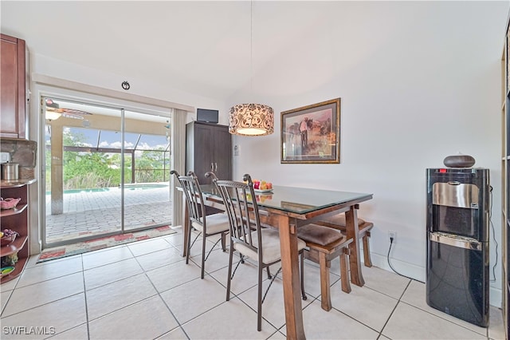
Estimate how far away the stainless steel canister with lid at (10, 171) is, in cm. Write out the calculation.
Opposite edges: (9, 162), (9, 181)
Physical size ≈ 20.8 cm
Apparent size = 181 - 162 = 19 px
Focal length ≈ 200 px
Depth = focal length · physical size / apparent size = 200 · 20.8 / 19 = 218.9 cm
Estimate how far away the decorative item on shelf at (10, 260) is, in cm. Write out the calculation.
Opposite edges: (1, 259), (18, 259)
Physical size ≈ 18.6 cm
Apparent size = 18 - 1 = 17 px
Depth = focal length · physical size / apparent size = 200 · 18.6 / 17 = 218.8 cm
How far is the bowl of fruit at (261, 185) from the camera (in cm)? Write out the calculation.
Opposite edges: (252, 185), (272, 187)
Physical size ≈ 22.3 cm
Apparent size = √((272 - 252)² + (187 - 185)²) = 20 px
Depth = focal length · physical size / apparent size = 200 · 22.3 / 20 = 223.0 cm
